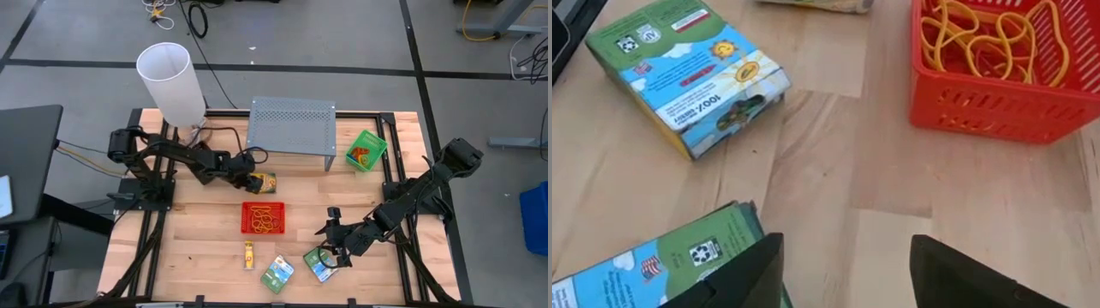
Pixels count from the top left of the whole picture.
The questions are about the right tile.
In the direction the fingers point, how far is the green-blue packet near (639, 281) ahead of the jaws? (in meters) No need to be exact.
Around 0.04 meters forward.

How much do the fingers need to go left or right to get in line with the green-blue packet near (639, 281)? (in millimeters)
Approximately 85 millimeters left.

